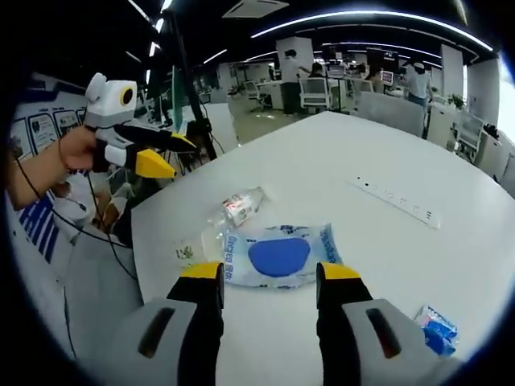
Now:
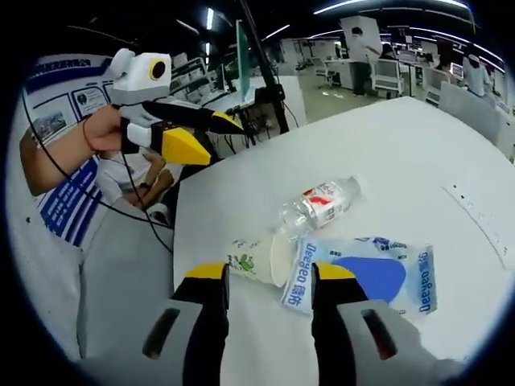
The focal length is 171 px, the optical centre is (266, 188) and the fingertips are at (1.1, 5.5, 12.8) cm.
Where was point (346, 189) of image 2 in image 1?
[255, 195]
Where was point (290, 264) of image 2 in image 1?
[219, 252]
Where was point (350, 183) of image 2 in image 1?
[259, 190]
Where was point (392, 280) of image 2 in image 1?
[298, 252]
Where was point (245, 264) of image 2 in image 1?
[188, 254]
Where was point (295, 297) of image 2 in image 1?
[227, 273]
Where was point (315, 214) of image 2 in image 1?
[232, 215]
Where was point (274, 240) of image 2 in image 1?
[205, 237]
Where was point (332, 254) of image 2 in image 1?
[249, 241]
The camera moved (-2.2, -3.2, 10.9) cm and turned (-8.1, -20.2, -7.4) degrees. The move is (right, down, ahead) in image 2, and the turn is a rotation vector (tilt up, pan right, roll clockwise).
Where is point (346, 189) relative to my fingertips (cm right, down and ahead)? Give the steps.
Same point in image 1: (255, 195)
Lens distortion: too large to triangulate
Depth ~ 24.3 cm
Right of the camera ~ 12.4 cm
Down from the camera ~ 0.2 cm
Offset = (right, down, depth) - fingertips = (12.4, 0.2, 24.3) - (1.1, 5.5, 12.8) = (11.3, -5.3, 11.5) cm
Is that point where the fingertips would close? no
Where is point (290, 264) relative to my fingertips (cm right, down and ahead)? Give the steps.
Same point in image 1: (219, 252)
Lens distortion: small
Without the rotation = (219, 252) rotated by (8.1, 20.2, 7.4) degrees = (275, 221)
Parallax in y = 221 - 264 = -43 px
Pixels from centre = 221 - 188 = 33 px
Depth = (focal length * move down - pixels from centre * move ahead) / parallax = (171 * (-3.2) - 33 * 10.9) / (-43) = (-547.2 - 359.7) / (-43) = -906.9 / (-43) = 21.1 cm
Right of the camera ~ 3.2 cm
Down from the camera ~ 10.3 cm
Offset = (right, down, depth) - fingertips = (3.2, 10.3, 21.1) - (1.1, 5.5, 12.8) = (2.1, 4.8, 8.3) cm
Is that point where the fingertips would close? no
